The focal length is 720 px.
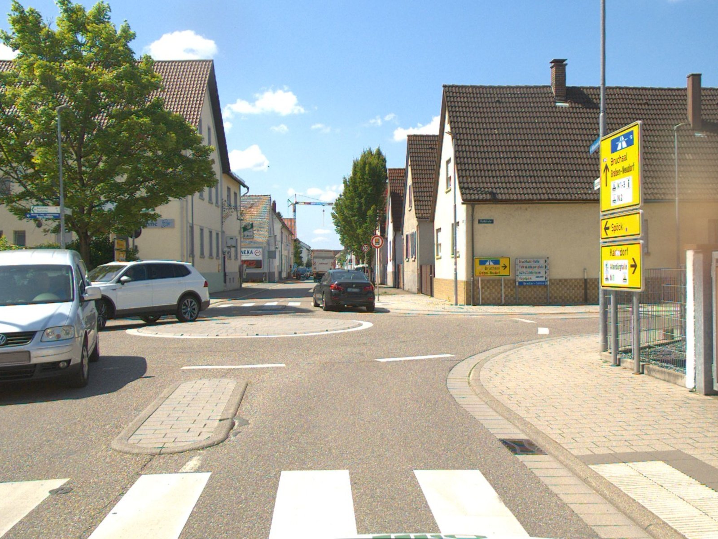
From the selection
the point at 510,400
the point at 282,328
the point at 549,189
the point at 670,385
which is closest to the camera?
the point at 510,400

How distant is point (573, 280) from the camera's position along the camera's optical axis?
27.7 metres

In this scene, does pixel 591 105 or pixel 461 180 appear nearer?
pixel 461 180

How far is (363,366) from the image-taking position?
11.0 m

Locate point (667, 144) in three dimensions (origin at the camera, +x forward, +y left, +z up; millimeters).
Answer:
(29761, -12905, 4985)

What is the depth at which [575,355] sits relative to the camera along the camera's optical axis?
38.4 ft

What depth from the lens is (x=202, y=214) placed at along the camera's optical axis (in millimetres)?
44273

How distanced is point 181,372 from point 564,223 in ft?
66.6

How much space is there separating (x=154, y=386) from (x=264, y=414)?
7.91 feet

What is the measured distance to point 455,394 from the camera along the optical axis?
346 inches

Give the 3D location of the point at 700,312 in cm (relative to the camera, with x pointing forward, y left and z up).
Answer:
(843, -405, -48)

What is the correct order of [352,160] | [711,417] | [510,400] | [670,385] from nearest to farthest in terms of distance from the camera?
[711,417]
[510,400]
[670,385]
[352,160]

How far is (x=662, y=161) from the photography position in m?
29.0

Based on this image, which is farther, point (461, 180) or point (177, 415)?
point (461, 180)

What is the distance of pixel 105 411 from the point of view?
7957mm

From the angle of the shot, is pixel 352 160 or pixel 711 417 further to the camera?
pixel 352 160

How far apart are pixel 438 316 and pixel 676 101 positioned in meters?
17.5

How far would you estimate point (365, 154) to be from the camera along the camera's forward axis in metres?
55.2

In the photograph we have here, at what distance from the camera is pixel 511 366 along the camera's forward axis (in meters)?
10.7

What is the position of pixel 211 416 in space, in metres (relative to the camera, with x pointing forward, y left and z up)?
(7.31, 1.47, -1.39)

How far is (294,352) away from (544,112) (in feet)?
70.1

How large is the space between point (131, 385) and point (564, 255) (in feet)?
69.8

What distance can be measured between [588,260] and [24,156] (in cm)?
2123
